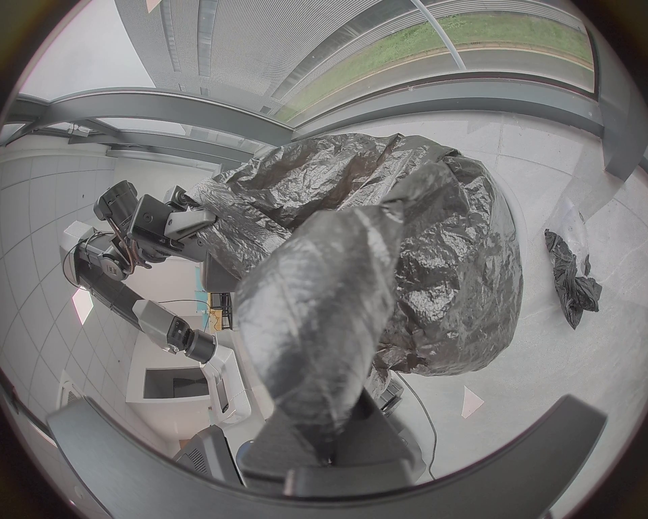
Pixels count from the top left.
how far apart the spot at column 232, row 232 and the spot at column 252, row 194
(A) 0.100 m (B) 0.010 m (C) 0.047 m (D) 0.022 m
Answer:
C
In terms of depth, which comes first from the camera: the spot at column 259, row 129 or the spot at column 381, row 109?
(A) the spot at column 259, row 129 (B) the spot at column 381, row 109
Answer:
B
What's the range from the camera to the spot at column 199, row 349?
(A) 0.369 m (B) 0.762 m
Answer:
A
